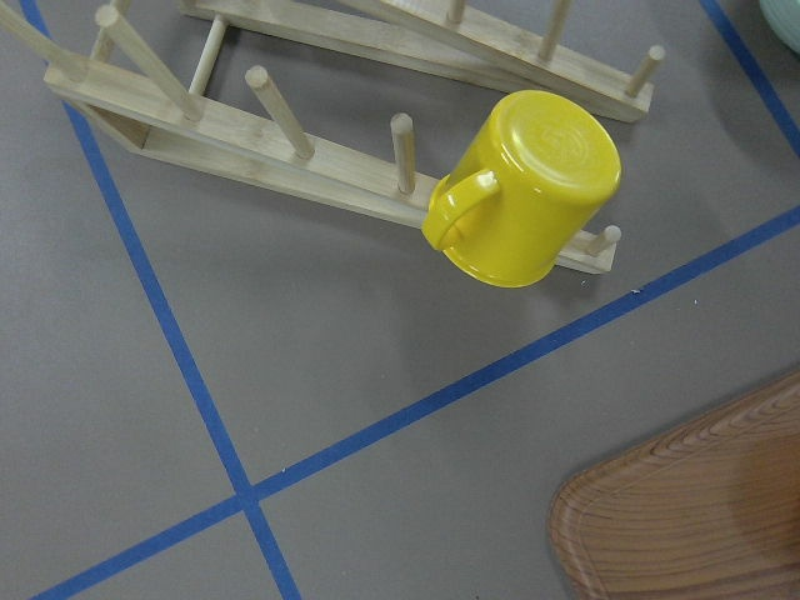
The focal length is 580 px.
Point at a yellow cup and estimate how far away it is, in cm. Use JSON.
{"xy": [524, 186], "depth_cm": 24.6}
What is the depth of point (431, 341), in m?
0.35
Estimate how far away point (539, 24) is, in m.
0.38
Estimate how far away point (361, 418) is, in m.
0.35
